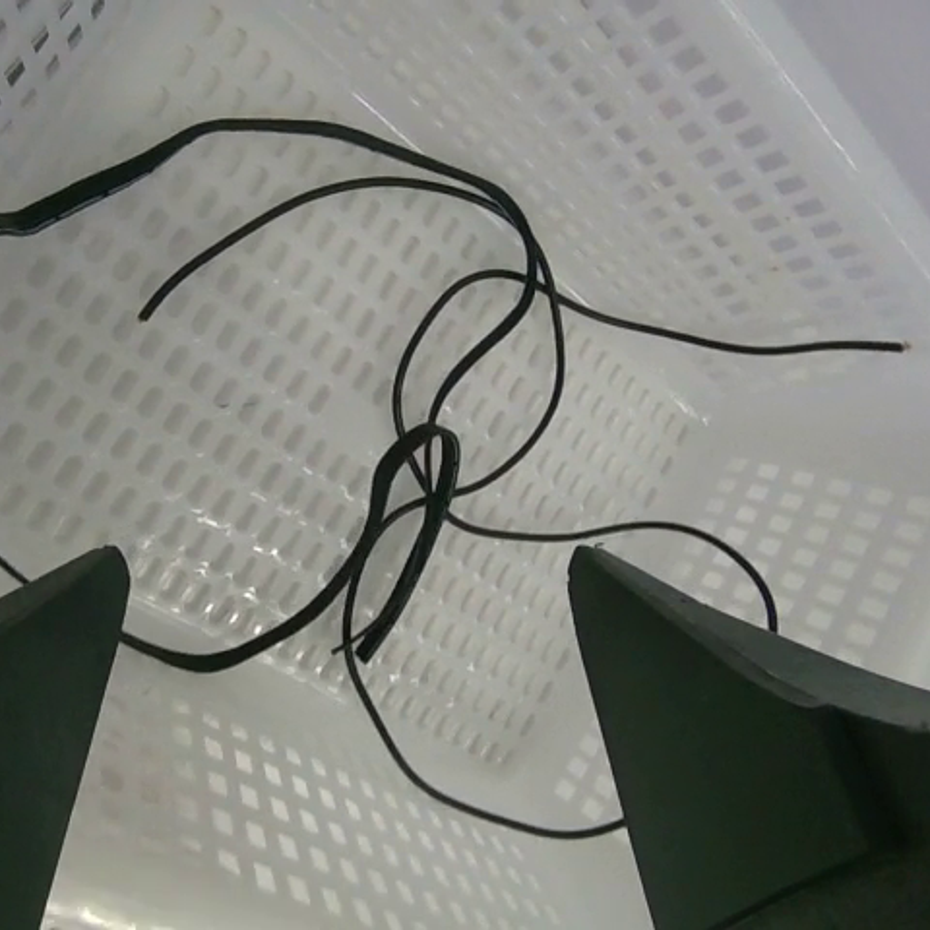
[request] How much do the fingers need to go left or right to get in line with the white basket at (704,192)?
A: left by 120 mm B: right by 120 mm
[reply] B
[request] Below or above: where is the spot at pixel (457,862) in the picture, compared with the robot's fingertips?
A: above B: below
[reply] B
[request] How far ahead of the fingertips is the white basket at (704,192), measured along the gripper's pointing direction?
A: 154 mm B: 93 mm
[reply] A
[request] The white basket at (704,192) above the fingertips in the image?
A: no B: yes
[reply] B
